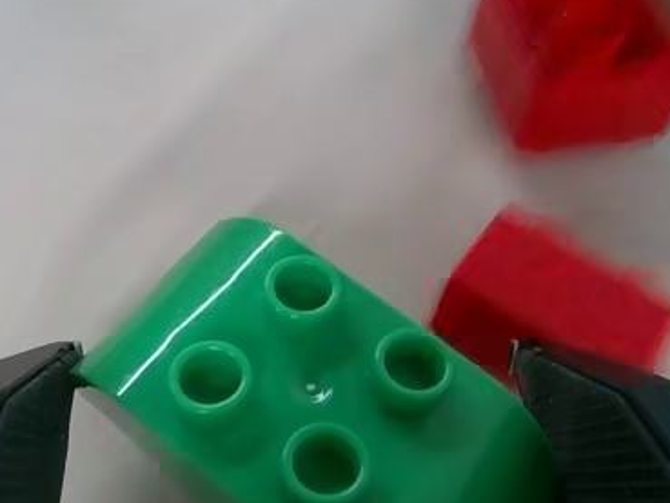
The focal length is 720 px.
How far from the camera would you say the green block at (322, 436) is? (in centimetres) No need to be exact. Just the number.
8
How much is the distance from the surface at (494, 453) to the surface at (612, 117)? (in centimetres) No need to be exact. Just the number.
8
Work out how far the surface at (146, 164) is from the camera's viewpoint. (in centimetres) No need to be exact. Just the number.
15
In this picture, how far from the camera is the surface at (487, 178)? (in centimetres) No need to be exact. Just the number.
15
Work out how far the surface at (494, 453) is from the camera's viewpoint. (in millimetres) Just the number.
85
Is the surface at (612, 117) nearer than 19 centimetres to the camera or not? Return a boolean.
true
